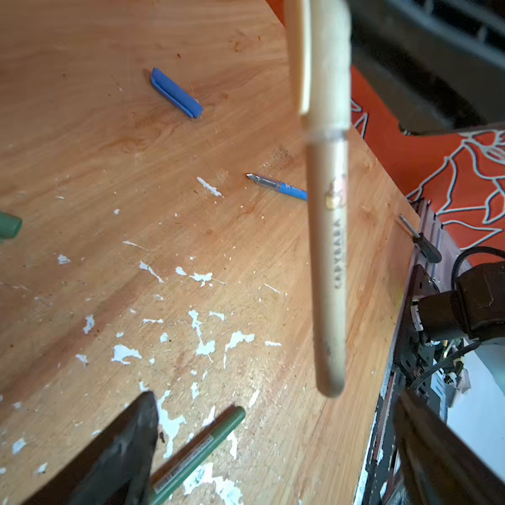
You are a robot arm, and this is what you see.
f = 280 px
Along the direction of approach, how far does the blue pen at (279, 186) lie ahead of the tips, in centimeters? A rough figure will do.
27 centimeters.

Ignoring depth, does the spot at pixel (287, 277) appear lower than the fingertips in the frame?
No.

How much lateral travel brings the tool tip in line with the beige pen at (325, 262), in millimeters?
15 millimeters right.

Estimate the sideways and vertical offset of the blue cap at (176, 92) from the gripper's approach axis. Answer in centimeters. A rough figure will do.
10 centimeters left, 9 centimeters up.

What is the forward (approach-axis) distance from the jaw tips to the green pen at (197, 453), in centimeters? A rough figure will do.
5 centimeters.

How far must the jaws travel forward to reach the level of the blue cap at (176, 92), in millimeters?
267 millimeters.

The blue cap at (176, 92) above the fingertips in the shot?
Yes.

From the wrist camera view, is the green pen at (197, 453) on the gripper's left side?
Yes.

